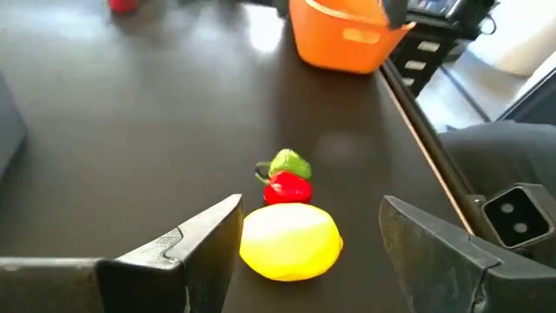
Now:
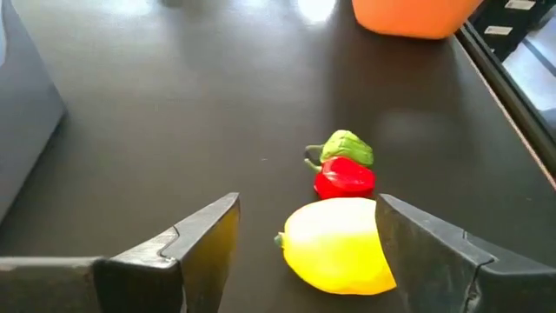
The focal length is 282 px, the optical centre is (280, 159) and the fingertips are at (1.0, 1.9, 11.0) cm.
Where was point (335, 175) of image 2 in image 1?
[280, 186]
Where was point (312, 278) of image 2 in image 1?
[261, 267]
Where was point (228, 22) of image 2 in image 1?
[184, 52]
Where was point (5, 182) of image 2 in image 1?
out of view
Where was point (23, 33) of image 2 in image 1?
out of view
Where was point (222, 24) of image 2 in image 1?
[179, 54]
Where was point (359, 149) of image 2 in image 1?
[300, 165]
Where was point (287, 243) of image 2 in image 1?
[242, 240]
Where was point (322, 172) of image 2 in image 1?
[270, 184]
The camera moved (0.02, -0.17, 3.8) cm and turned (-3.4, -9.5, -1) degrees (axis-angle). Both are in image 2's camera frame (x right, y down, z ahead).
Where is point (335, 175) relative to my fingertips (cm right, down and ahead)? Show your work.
Match in image 1: (280, 186)
Lens distortion: small
Corrected for the turn = (280, 186) rotated by (3.4, 9.5, 1) degrees = (327, 170)
Shift in x = 327 - 335 = -8 px, too small to triangulate
Depth ≈ 18.0 cm
Right of the camera = (x - centre x) * depth / focal length = (335 - 280) * 18.0 / 282 = 3.5 cm
Down from the camera = (y - centre y) * depth / focal length = (175 - 159) * 18.0 / 282 = 1.0 cm
From the fingertips = (right, down, depth) - fingertips = (3.5, 1.0, 18.0) - (1.0, 1.9, 11.0) = (2.5, -0.9, 7.0) cm
Between the fingers? no
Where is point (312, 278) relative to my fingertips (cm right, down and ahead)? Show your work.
Match in image 1: (261, 267)
Lens distortion: small
Corrected for the turn = (261, 267) rotated by (3.4, 9.5, 1) degrees = (306, 248)
Shift in y = 248 - 278 = -30 px
Pixels from centre = 248 - 159 = 89 px
Depth = (focal length * move down - pixels from centre * move ahead) / shift = (282 * (-0.17) - 89 * 3.8) / (-30) = (-47.94 - 338.2) / (-30) = -386.14 / (-30) = 12.9 cm
Right of the camera = (x - centre x) * depth / focal length = (312 - 280) * 12.9 / 282 = 1.5 cm
Down from the camera = (y - centre y) * depth / focal length = (278 - 159) * 12.9 / 282 = 5.4 cm
From the fingertips = (right, down, depth) - fingertips = (1.5, 5.4, 12.9) - (1.0, 1.9, 11.0) = (0.5, 3.5, 1.9) cm
Between the fingers? no
